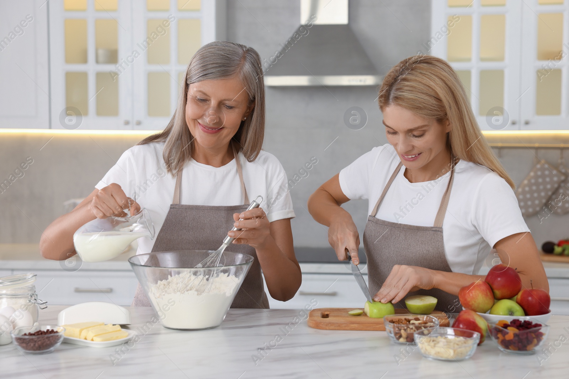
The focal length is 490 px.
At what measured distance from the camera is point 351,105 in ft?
10.2

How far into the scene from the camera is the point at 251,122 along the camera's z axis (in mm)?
1548

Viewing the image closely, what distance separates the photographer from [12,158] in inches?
126

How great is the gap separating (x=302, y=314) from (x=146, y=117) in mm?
1848

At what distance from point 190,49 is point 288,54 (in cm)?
56

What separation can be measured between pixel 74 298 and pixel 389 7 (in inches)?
98.2

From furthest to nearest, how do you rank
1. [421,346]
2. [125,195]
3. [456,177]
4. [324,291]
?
[324,291]
[456,177]
[125,195]
[421,346]

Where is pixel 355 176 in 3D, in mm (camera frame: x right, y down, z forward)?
(243, -45, 1692)

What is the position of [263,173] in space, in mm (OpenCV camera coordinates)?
(-67, -51, 1565)

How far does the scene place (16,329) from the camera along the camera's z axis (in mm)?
990

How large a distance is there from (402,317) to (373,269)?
433 mm

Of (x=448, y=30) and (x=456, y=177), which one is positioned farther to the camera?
(x=448, y=30)

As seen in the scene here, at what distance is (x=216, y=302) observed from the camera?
1127 mm

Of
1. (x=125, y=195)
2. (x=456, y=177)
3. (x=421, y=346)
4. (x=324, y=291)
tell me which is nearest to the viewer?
(x=421, y=346)

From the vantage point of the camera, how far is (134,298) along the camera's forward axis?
1.51m

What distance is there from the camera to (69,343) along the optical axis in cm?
105

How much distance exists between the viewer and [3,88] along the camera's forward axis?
278 centimetres

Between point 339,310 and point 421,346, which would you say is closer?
point 421,346

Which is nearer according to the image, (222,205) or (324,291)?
(222,205)

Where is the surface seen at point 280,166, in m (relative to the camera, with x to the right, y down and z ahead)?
(-0.01, -0.08, 1.59)

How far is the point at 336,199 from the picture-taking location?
1.77 metres

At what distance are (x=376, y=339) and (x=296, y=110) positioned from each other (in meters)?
2.19

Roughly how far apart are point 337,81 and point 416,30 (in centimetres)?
71
